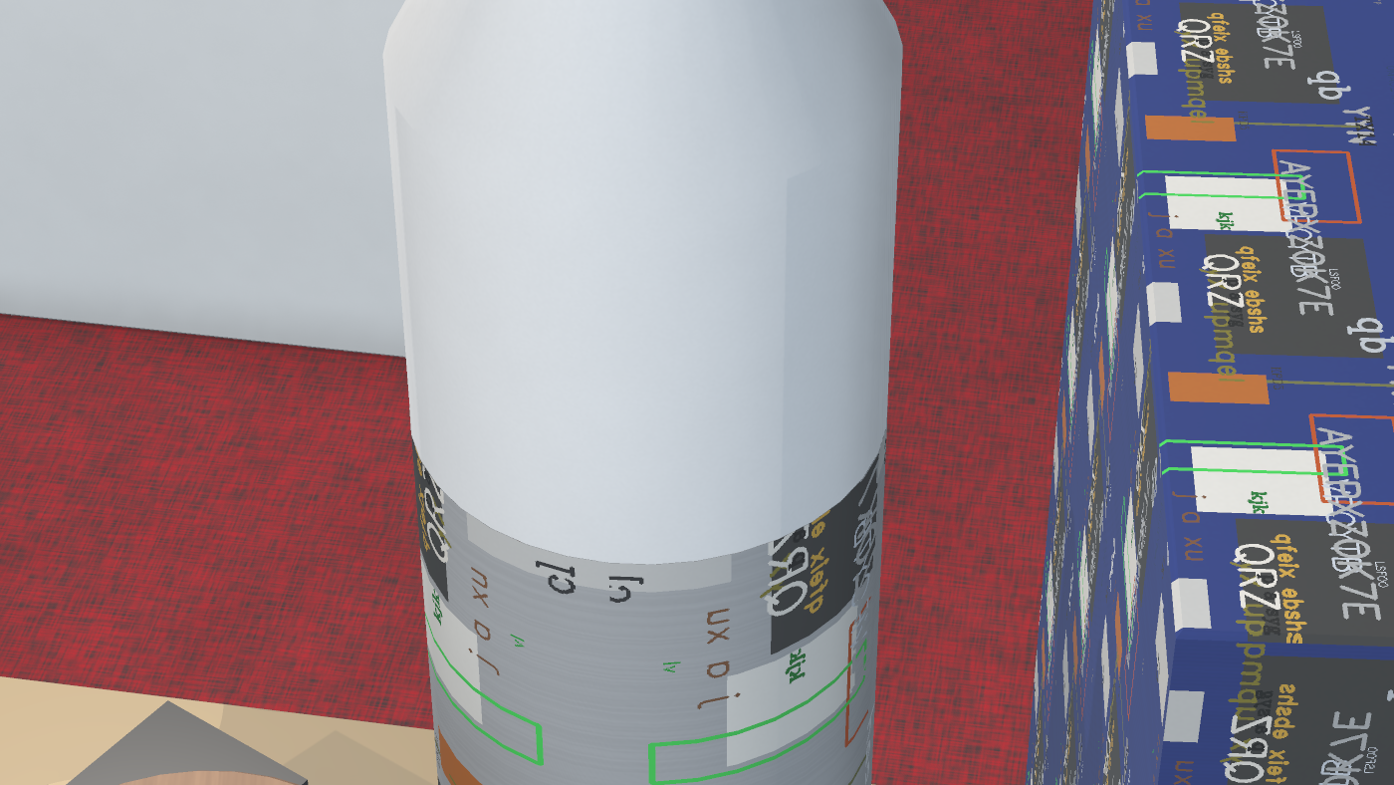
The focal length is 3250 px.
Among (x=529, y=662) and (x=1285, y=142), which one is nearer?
(x=1285, y=142)

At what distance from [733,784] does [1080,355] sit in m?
0.115

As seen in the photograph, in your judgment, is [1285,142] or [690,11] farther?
[690,11]

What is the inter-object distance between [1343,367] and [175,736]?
13.73 inches

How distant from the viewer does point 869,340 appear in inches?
22.19

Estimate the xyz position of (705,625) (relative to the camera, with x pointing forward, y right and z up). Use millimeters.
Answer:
(576, 2, -41)

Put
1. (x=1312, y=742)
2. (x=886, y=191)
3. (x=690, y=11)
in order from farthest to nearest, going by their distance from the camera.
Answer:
(x=886, y=191), (x=690, y=11), (x=1312, y=742)

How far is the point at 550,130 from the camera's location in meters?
0.516

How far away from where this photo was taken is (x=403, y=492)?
1754 mm

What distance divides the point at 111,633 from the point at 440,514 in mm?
1119

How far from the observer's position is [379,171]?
175.9cm

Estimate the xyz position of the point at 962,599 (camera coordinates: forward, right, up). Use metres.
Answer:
(1.687, 0.138, -0.107)

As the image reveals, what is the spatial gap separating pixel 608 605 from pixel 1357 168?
177 mm

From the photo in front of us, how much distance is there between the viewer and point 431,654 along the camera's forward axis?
0.622m

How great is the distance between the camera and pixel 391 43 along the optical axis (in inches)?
21.50

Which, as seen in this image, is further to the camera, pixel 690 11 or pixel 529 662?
pixel 529 662

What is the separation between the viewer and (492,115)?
52.0cm

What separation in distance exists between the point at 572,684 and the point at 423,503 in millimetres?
43

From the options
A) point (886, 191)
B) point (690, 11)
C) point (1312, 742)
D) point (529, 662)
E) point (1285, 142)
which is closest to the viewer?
point (1312, 742)

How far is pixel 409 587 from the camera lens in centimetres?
169.6

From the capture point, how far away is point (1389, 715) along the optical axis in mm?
382

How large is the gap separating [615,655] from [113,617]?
3.735 ft

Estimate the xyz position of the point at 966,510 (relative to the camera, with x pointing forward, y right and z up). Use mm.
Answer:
(1741, 144, -63)
